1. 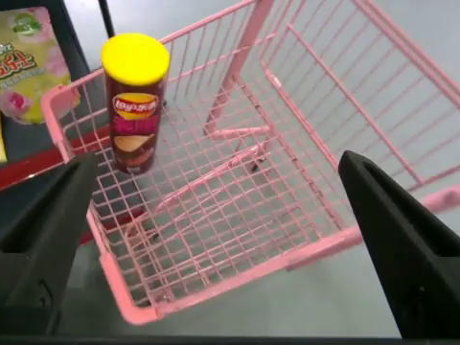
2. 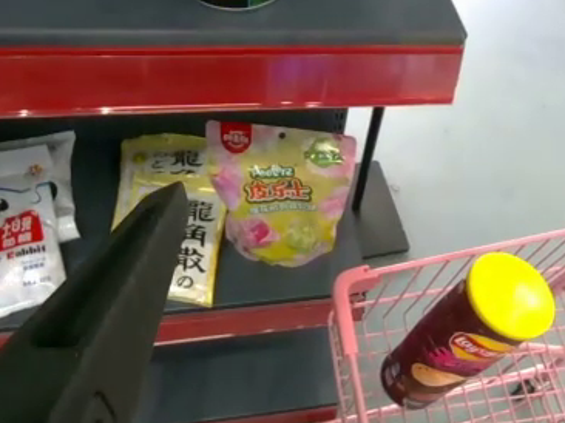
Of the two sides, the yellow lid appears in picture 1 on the left.
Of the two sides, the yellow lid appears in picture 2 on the right.
